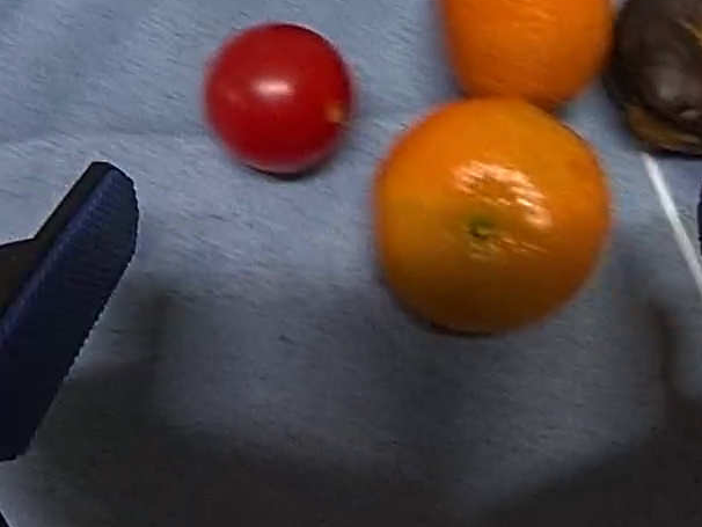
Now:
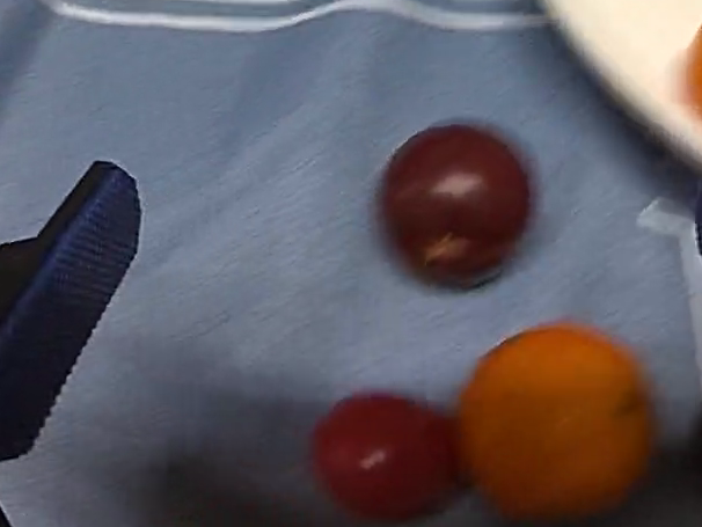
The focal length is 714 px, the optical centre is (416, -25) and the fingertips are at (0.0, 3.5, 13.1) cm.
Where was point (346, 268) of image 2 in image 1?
out of view
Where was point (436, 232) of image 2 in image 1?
out of view
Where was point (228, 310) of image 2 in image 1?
[117, 4]
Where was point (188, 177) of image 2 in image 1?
out of view
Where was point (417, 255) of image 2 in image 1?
out of view
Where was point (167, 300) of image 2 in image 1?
[57, 8]
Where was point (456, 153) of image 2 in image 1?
out of view
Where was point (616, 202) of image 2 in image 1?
out of view
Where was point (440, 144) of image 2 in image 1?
out of view
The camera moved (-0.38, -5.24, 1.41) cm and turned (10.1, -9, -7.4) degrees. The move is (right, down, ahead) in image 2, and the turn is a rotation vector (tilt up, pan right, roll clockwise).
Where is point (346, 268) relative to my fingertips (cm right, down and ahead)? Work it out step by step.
In image 1: out of view, so can't triangulate
Depth ~ 16.6 cm
Right of the camera ~ -1.7 cm
Down from the camera ~ 7.3 cm
From the fingertips = (right, down, depth) - fingertips = (-1.7, 7.3, 16.6) - (0.0, 3.5, 13.1) = (-1.7, 3.8, 3.5) cm
Between the fingers? no
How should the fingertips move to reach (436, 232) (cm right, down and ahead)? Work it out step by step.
In image 1: out of view, so can't triangulate
Depth ~ 15.2 cm
Right of the camera ~ 0.4 cm
Down from the camera ~ 5.7 cm
From the fingertips = (right, down, depth) - fingertips = (0.4, 5.7, 15.2) - (0.0, 3.5, 13.1) = (0.4, 2.2, 2.1) cm
Between the fingers? no
